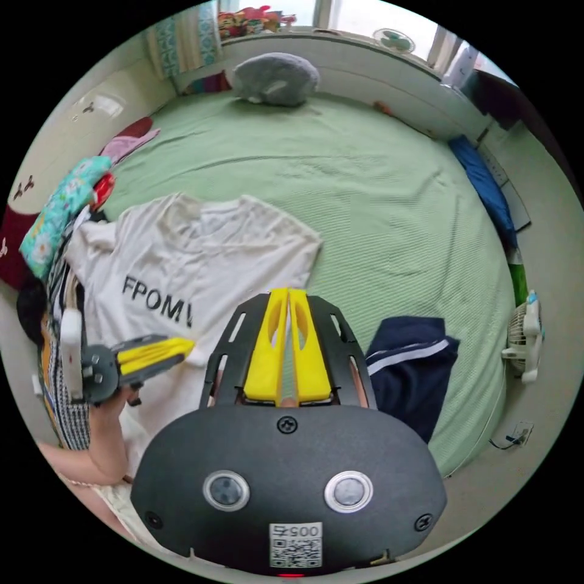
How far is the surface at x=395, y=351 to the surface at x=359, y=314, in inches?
Around 3.3 inches.
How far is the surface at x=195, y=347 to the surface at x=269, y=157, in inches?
Around 19.3 inches.
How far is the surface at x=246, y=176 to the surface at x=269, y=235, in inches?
Around 7.8 inches.
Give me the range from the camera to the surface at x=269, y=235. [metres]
0.292 metres, roughly.
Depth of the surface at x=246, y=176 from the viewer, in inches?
Maybe 13.5 inches.
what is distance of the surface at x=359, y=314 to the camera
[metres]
Depth: 0.266 metres.
